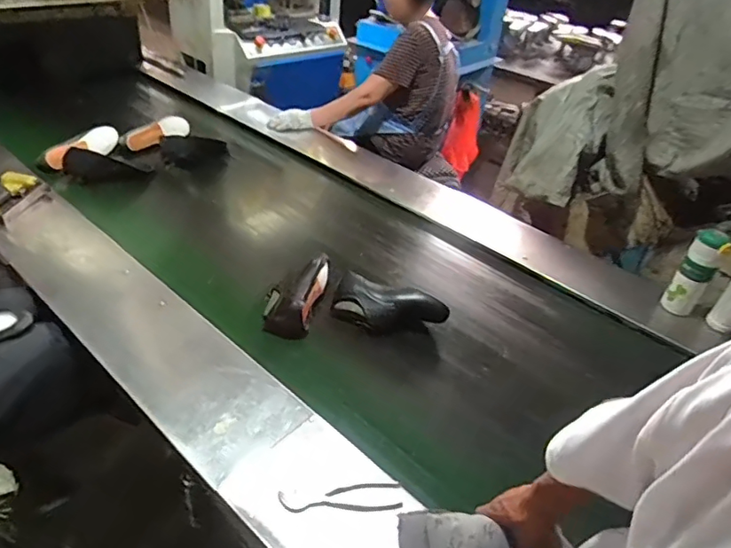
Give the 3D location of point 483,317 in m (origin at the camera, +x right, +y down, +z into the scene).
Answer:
(0.289, 0.106, 1.295)

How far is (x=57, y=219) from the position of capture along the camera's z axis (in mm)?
1480

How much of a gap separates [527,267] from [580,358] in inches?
13.78

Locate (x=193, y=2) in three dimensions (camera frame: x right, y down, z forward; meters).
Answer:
(-0.731, -1.157, 2.225)

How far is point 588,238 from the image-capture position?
5.886 ft

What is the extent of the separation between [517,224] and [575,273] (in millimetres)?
248

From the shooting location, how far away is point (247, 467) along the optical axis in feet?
2.86

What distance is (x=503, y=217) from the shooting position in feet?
5.50

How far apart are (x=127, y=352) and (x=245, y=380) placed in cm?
23.6

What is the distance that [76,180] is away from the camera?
1.65 metres

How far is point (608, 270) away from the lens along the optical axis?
1.43 m

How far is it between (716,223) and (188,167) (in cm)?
173.0

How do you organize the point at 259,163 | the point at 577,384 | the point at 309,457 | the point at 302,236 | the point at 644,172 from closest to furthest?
the point at 309,457 < the point at 577,384 < the point at 302,236 < the point at 644,172 < the point at 259,163

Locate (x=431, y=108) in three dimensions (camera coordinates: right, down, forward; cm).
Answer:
(27.0, -67.7, 215.0)

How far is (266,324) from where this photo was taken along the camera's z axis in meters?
1.17

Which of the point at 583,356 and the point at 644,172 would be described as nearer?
the point at 583,356

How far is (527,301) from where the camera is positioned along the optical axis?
1.36 m

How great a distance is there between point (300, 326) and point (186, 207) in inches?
31.93

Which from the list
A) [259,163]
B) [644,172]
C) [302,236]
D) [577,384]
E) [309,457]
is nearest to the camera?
[309,457]

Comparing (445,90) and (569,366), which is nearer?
(569,366)

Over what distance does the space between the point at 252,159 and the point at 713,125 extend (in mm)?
1438

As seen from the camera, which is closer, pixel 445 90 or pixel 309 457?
pixel 309 457

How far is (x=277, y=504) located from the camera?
0.84 metres
